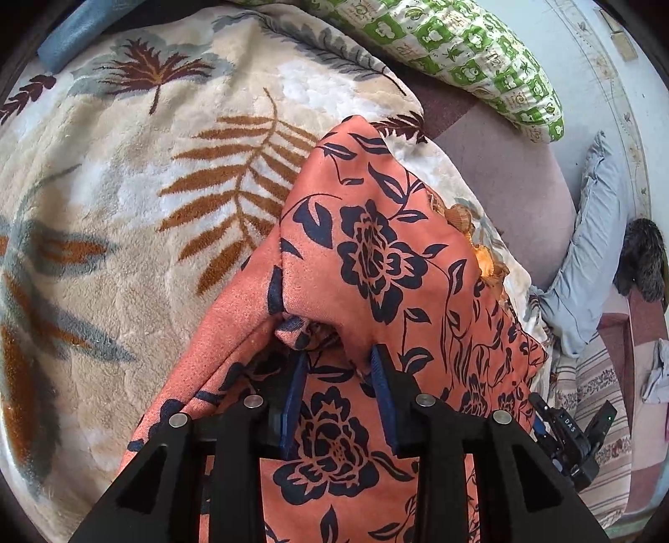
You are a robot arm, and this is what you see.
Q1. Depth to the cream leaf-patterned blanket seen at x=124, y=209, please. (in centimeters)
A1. Roughly 9.4 cm.

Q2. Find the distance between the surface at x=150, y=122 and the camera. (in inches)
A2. Roughly 4.0 in.

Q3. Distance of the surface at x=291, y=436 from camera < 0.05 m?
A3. No.

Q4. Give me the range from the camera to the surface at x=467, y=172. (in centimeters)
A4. Roughly 34.3 cm.

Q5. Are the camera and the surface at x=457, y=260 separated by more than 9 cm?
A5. Yes.

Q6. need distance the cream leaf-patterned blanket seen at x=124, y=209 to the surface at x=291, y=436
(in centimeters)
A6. Roughly 12.8 cm.

